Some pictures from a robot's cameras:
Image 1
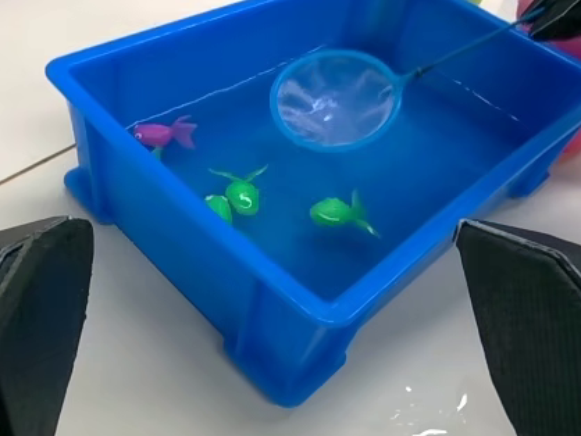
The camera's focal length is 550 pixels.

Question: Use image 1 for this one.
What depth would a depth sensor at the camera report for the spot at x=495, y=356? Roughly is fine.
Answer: 9 centimeters

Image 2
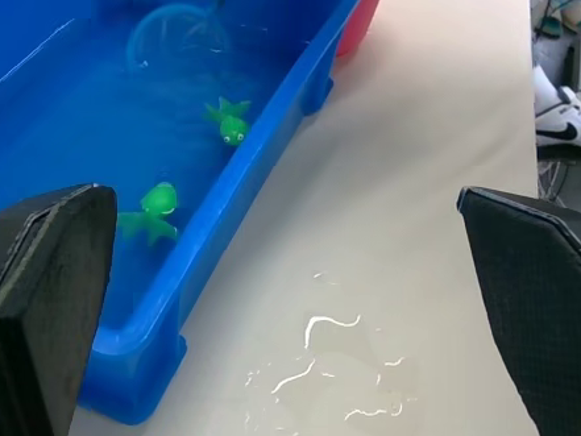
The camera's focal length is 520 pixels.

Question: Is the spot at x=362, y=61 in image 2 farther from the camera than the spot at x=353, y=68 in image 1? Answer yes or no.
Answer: yes

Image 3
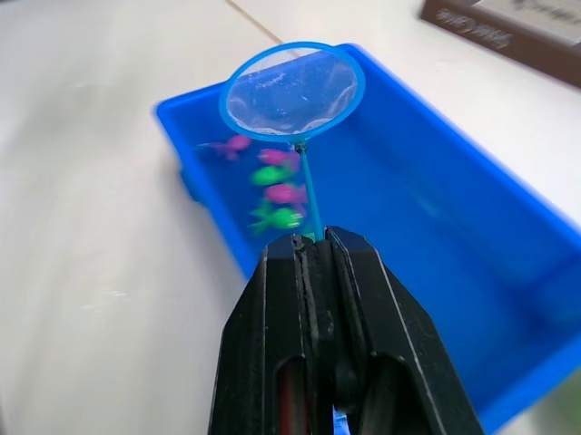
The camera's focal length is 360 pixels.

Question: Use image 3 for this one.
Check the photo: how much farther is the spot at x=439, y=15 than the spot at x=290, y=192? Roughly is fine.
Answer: 21 centimeters

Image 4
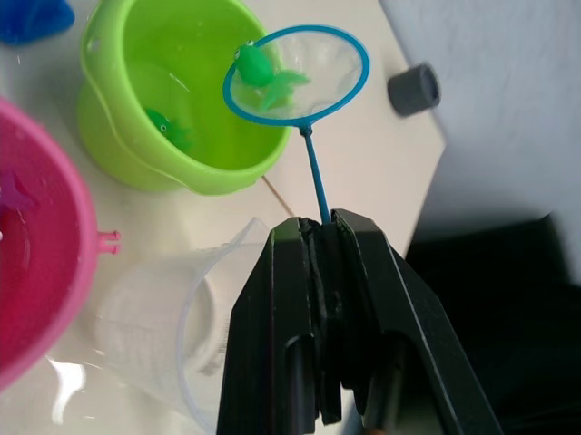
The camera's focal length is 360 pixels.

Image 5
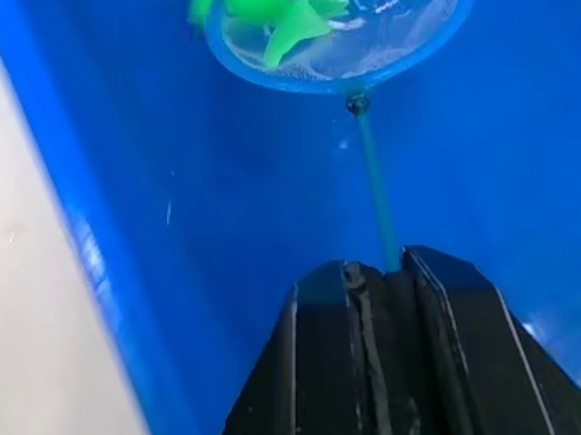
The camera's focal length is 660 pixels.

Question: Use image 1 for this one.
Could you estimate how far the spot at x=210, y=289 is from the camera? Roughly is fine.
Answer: 24 centimeters

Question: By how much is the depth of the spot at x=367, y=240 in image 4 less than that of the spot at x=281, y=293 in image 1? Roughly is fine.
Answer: 12 centimeters

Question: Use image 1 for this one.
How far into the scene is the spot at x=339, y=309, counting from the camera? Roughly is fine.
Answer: 20 centimeters

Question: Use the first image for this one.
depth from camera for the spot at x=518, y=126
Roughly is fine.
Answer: 39 centimeters

